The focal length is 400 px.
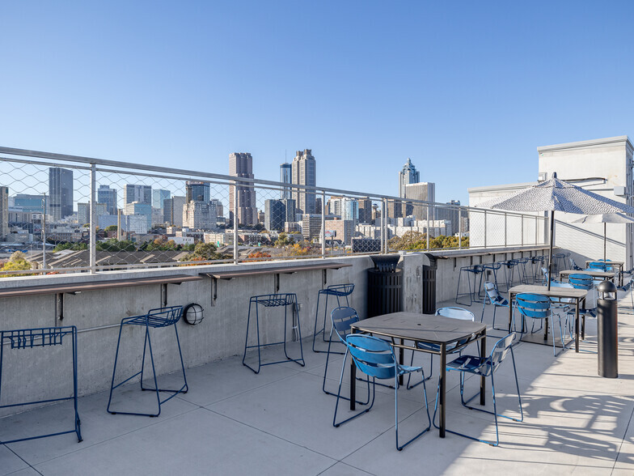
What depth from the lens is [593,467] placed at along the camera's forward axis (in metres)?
2.71

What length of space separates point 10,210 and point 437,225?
900cm

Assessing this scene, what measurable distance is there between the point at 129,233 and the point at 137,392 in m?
1.70

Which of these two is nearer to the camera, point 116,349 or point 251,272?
point 116,349

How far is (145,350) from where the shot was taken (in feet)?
14.2

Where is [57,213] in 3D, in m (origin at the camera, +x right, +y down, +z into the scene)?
(-2.54, -0.24, 3.99)

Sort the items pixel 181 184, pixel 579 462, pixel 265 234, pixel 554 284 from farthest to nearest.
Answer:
pixel 554 284 → pixel 265 234 → pixel 181 184 → pixel 579 462

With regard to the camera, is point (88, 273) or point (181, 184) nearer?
point (88, 273)

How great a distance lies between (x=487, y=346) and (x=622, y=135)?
52.8ft

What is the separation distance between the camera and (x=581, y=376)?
15.3ft

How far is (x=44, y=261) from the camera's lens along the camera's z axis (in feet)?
13.0

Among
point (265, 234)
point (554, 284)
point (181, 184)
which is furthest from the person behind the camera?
point (554, 284)

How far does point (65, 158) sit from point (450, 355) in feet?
17.5

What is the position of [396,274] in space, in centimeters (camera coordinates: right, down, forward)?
(138, 62, 691)

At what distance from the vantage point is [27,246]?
3799mm

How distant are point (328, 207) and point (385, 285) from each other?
168 cm

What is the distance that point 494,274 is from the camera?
1128 centimetres

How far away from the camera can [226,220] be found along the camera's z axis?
18.4 feet

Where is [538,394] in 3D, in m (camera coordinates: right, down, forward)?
(2.28, 1.61, 4.08)

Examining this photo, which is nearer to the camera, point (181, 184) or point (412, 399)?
point (412, 399)

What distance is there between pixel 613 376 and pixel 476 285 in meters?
6.77

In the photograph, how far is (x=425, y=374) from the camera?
15.4 ft

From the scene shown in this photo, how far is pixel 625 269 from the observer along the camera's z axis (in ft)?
55.0
